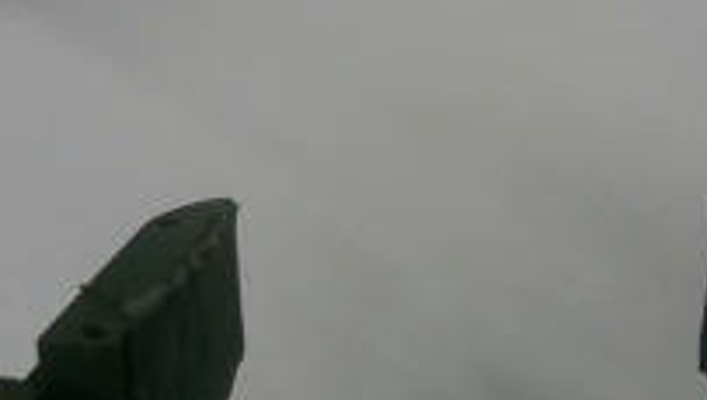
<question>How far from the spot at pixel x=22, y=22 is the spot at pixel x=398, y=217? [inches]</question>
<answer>4.6 in.</answer>
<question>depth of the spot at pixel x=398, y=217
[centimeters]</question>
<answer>16.1 cm.</answer>
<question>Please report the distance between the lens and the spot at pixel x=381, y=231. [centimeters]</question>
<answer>15.9 cm.</answer>
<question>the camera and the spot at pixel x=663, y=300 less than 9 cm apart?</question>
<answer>No.</answer>
